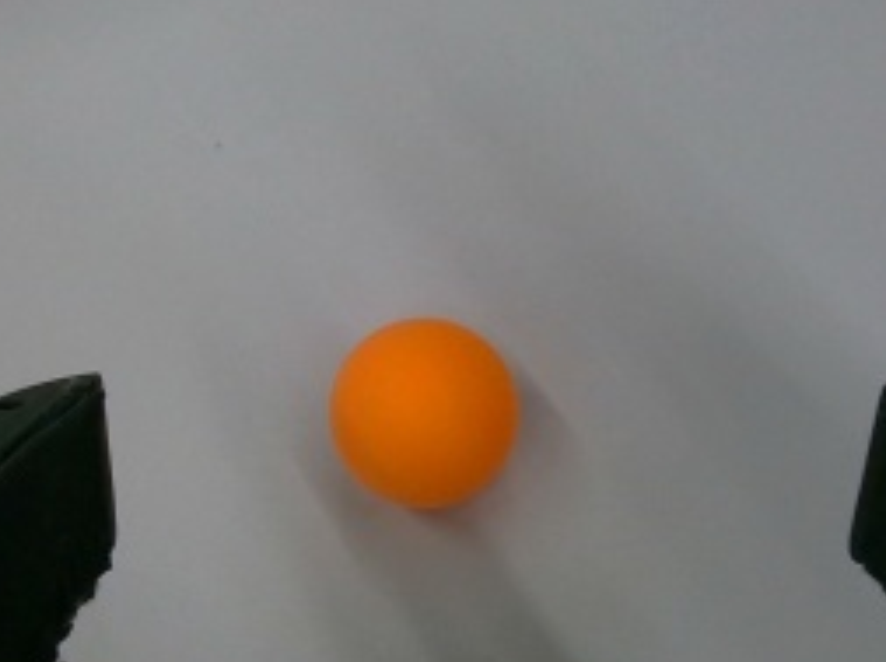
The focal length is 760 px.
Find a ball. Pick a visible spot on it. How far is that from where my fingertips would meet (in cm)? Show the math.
Where the fingertips would meet: at (464, 401), depth ≈ 11.2 cm
Ball: at (421, 411), depth ≈ 14.6 cm
Forward = object depth - fingertip depth = 14.6 - 11.2 = 3.4 cm
Right of the fingertips ≈ -0.5 cm
Down from the fingertips ≈ 0.4 cm
Total distance = √(forward² + right² + down²) = √(3.4² + (-0.5)² + 0.4²) = 3.5 cm
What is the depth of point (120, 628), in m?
0.164
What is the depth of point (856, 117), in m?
0.216
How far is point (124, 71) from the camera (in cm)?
22.6
